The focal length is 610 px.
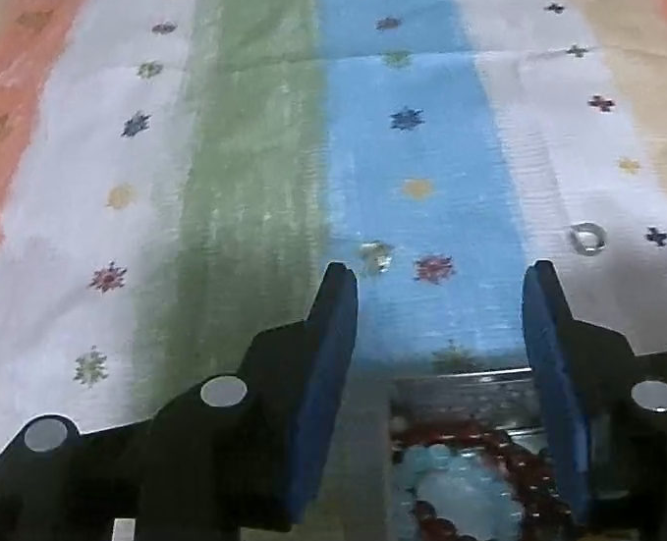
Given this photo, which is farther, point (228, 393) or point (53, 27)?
point (53, 27)

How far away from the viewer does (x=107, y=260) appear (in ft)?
1.107

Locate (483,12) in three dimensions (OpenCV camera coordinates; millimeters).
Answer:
(122, -212, 454)

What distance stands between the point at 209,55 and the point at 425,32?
171 mm

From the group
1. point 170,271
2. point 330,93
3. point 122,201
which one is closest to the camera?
point 170,271

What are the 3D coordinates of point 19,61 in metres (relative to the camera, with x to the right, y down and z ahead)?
(-0.272, -0.157, 0.439)

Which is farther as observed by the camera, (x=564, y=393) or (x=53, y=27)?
(x=53, y=27)

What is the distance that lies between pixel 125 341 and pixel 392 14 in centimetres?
32.9

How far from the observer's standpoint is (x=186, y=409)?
0.084m

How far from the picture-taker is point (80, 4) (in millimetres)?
478

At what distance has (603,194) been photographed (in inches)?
13.82

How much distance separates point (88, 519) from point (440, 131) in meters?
0.353

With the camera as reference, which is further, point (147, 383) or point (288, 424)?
point (147, 383)

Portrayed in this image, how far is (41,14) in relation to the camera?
0.472 meters

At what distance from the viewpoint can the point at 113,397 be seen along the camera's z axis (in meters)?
0.290

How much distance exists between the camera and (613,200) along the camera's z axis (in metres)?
0.348

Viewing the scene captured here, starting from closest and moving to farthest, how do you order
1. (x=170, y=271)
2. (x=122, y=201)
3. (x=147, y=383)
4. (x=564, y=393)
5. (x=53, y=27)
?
(x=564, y=393), (x=147, y=383), (x=170, y=271), (x=122, y=201), (x=53, y=27)

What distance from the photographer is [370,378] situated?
0.982ft

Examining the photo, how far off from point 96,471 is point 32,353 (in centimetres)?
26.0

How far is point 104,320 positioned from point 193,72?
20.6 centimetres

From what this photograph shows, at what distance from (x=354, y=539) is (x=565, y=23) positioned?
0.417 m

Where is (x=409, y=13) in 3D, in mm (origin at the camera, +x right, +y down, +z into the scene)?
(59, -210, 459)

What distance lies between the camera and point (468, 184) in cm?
36.5
